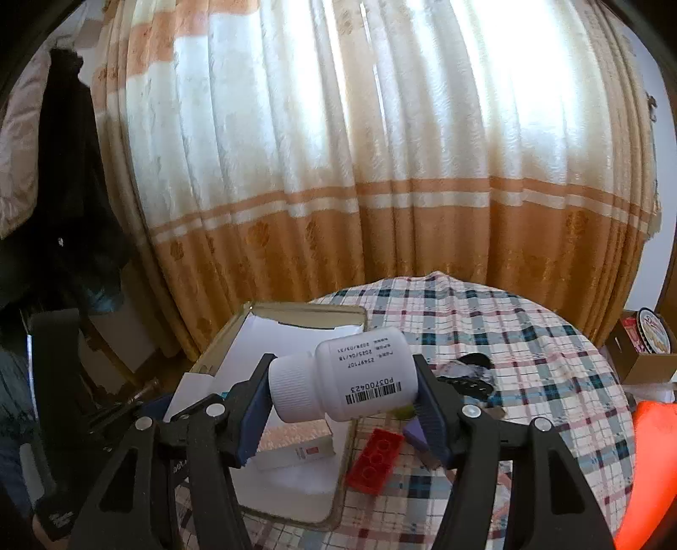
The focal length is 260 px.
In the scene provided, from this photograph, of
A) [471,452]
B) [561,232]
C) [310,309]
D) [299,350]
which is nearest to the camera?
[471,452]

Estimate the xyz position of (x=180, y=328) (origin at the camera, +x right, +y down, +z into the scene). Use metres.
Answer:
(-0.770, 0.174, 1.072)

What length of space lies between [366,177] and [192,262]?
2.333 feet

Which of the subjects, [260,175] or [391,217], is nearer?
[391,217]

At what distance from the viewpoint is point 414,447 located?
0.220m

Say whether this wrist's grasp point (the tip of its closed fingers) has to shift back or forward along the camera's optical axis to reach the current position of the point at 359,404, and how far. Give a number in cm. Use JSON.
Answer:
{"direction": "back", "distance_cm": 3.8}

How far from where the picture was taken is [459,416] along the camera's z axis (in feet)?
0.228

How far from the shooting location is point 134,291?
3.279 feet

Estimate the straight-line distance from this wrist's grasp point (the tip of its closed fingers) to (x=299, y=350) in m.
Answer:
0.242

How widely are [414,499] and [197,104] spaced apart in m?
0.995

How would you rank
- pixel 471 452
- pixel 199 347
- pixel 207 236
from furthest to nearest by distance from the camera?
pixel 199 347 > pixel 207 236 > pixel 471 452

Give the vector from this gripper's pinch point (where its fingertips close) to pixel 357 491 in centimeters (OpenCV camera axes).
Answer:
(1.4, 14.8, 5.8)

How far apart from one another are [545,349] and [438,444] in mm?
329

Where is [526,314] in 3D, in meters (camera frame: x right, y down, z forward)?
(0.295, 0.036, 0.339)

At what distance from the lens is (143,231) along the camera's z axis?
83.9 cm

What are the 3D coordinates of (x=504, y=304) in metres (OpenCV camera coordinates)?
(0.274, 0.021, 0.377)

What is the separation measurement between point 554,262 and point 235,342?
0.824m

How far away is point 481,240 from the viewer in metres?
0.531

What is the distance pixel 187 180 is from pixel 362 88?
0.650 m

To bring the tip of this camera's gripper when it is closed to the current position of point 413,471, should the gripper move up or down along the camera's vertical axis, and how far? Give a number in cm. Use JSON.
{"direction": "down", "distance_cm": 13.4}

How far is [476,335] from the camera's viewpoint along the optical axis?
1.129 ft

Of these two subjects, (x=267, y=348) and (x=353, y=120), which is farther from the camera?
(x=353, y=120)

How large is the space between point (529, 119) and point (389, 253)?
0.538m

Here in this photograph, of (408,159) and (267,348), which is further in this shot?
(408,159)

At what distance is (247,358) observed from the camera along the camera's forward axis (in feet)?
1.123

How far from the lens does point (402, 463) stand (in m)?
0.207

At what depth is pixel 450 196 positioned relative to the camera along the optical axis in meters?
0.529
